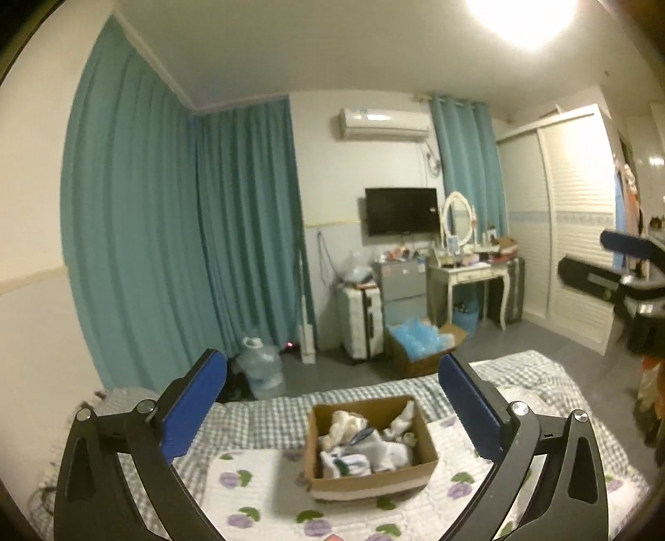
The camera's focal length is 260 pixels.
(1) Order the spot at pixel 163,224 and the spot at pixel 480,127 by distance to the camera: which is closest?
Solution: spot at pixel 163,224
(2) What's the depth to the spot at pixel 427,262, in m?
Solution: 2.30
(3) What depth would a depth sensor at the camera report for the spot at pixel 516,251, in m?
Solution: 2.04
